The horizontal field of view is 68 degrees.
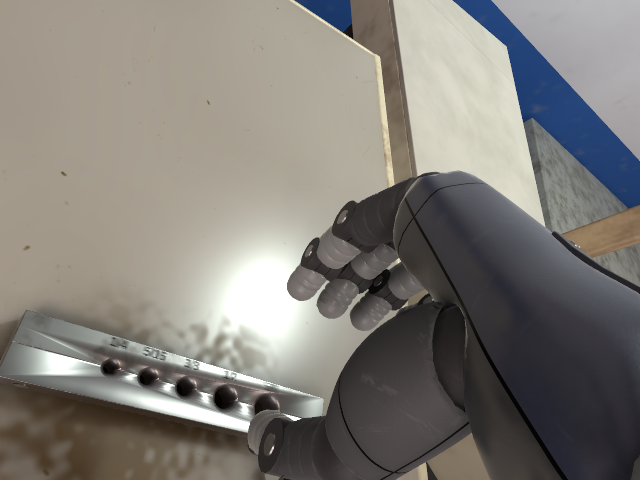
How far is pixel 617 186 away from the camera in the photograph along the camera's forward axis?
222.0 cm

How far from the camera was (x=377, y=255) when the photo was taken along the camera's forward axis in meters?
0.198

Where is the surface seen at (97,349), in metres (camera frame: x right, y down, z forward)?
(-0.113, 0.056, 0.239)

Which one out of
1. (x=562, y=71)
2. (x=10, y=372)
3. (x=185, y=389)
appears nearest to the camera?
(x=10, y=372)

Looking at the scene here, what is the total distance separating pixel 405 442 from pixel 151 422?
20.0 centimetres

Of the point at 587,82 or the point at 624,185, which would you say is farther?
the point at 624,185

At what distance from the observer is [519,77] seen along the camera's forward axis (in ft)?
5.805

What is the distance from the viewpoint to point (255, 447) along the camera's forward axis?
0.531ft

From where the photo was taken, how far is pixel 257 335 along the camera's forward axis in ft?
1.049

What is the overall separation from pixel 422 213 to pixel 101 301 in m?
0.209

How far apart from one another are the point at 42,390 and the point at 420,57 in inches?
26.98

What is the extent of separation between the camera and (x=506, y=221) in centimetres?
10.7

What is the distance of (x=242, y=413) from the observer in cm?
27.5

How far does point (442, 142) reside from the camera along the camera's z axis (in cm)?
67.8

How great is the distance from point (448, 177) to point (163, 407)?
19.7cm

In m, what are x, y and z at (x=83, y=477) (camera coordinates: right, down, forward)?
(-0.115, 0.115, 0.228)

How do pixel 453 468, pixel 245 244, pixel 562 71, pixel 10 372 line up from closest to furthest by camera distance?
pixel 10 372
pixel 245 244
pixel 453 468
pixel 562 71

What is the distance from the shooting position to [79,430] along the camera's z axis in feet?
0.771

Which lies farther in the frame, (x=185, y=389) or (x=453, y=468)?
(x=453, y=468)

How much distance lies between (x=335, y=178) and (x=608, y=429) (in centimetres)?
37.8

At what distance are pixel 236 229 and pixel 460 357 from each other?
0.265 meters

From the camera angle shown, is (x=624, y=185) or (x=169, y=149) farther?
(x=624, y=185)

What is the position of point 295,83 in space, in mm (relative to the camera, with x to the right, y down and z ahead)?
(-23, -148, 446)
